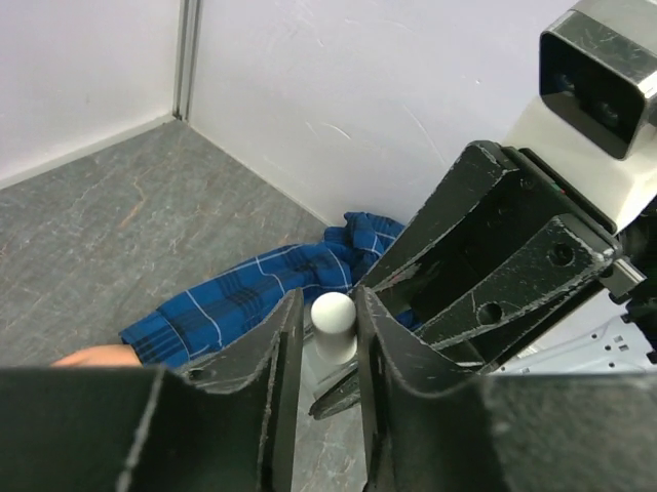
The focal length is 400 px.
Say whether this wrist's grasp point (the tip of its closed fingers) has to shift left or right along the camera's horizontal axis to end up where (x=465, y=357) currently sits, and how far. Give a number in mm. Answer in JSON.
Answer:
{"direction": "right", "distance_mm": 60}

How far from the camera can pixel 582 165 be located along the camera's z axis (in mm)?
151

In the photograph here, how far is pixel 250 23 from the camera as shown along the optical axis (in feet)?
2.369

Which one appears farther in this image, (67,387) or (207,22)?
(207,22)

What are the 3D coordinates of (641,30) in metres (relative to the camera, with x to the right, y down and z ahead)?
(0.088, -0.063, 0.115)

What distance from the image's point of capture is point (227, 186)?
0.799 metres

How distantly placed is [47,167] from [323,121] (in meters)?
0.488

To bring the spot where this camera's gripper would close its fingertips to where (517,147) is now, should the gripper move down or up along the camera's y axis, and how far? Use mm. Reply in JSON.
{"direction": "up", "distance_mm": 61}

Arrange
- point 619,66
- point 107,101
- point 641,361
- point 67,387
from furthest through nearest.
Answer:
point 107,101 → point 641,361 → point 619,66 → point 67,387

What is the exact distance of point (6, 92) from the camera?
0.577 meters

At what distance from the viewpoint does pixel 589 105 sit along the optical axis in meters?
0.136

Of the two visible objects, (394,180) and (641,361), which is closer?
(641,361)

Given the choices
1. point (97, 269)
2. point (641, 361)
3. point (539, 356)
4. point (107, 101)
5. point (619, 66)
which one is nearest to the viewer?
point (619, 66)

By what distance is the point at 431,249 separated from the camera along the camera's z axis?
170 mm

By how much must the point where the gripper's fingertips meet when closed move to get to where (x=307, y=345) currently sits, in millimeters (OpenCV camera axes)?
(-9, 22, 15)

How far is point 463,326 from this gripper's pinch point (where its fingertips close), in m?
0.052

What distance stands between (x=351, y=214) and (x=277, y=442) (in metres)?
0.681

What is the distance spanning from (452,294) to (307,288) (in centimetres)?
48.8

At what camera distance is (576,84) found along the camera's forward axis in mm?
135

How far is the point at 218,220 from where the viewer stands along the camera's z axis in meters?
0.734

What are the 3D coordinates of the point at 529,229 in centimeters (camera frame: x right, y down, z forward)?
(7.7, -0.7, 15.9)

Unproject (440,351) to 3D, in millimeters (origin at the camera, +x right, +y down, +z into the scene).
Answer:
(45, 44, 171)

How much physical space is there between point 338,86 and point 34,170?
53.5 centimetres

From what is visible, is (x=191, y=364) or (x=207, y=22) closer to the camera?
(x=191, y=364)

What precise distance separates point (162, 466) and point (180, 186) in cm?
78.2

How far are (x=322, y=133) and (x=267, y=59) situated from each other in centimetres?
16.9

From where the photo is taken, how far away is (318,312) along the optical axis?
5.29 inches
